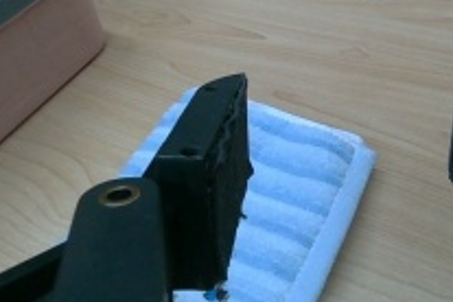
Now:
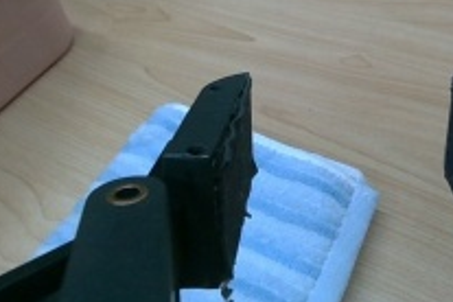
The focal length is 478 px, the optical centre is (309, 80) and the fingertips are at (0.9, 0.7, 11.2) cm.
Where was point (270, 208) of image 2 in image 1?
[285, 167]
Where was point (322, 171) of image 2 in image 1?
[328, 135]
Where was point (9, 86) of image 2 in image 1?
[55, 80]
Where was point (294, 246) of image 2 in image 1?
[305, 192]
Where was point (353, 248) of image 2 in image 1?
[355, 195]
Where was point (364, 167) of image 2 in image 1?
[363, 135]
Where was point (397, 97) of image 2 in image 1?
[390, 80]
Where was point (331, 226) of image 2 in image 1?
[337, 177]
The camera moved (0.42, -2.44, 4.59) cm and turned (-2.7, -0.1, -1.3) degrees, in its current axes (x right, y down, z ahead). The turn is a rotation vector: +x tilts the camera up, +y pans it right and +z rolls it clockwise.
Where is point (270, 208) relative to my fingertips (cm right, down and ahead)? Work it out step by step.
Same point in image 1: (285, 167)
Lens distortion: small
Corrected for the turn = (285, 167) rotated by (2.7, 0.1, 1.3) degrees = (284, 143)
Disparity in y = 143 - 208 = -65 px
Pixels from centre = 143 - 80 = 63 px
Depth = (focal length * move down - pixels from centre * move ahead) / disparity = (478 * (-2.44) - 63 * 4.59) / (-65) = (-1166.32 - 289.17) / (-65) = -1455.49 / (-65) = 22.4 cm
Right of the camera = (x - centre x) * depth / focal length = (270 - 309) * 22.4 / 478 = -1.8 cm
Down from the camera = (y - centre y) * depth / focal length = (208 - 80) * 22.4 / 478 = 6.0 cm
From the fingertips = (right, down, depth) - fingertips = (-1.8, 6.0, 22.4) - (0.9, 0.7, 11.2) = (-2.7, 5.3, 11.2) cm
Between the fingers? no
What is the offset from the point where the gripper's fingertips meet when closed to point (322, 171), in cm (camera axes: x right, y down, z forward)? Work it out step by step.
Same point in image 1: (328, 135)
Lens distortion: small
Corrected for the turn = (328, 135) rotated by (2.7, 0.1, 1.3) degrees = (328, 113)
Disparity in y = 113 - 171 = -58 px
Pixels from centre = 113 - 80 = 33 px
Depth = (focal length * move down - pixels from centre * move ahead) / disparity = (478 * (-2.44) - 33 * 4.59) / (-58) = (-1166.32 - 151.47) / (-58) = -1317.79 / (-58) = 22.7 cm
Right of the camera = (x - centre x) * depth / focal length = (322 - 309) * 22.7 / 478 = 0.6 cm
Down from the camera = (y - centre y) * depth / focal length = (171 - 80) * 22.7 / 478 = 4.3 cm
From the fingertips = (right, down, depth) - fingertips = (0.6, 4.3, 22.7) - (0.9, 0.7, 11.2) = (-0.3, 3.6, 11.5) cm
Between the fingers? no
